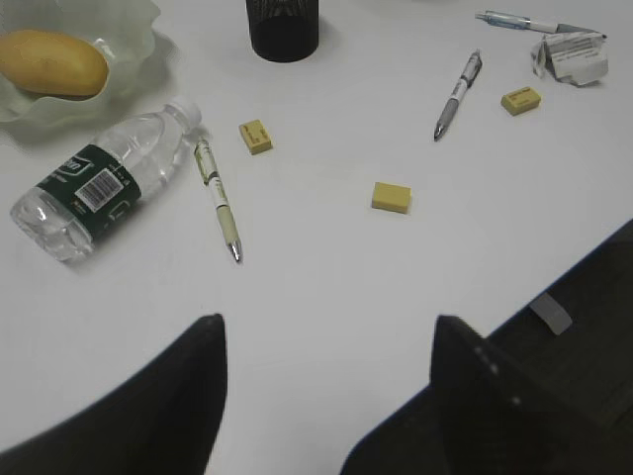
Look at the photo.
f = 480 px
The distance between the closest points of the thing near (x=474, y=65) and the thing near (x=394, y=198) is 7.4 cm.
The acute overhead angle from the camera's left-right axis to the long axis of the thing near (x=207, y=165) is 70°.
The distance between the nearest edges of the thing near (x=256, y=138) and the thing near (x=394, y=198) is 10.7 cm.
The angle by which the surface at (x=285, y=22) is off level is 88°.
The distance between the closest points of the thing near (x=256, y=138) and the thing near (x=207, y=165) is 3.2 cm.
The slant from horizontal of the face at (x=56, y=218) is 44°.
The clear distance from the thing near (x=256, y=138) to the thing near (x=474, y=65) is 15.5 cm.
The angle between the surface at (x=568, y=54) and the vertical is 40°.
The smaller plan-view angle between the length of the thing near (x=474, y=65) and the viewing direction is 28°.
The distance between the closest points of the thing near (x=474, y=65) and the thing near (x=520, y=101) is 3.4 cm.
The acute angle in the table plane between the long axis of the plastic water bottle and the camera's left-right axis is 55°.
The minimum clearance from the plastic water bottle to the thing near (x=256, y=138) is 3.6 cm.
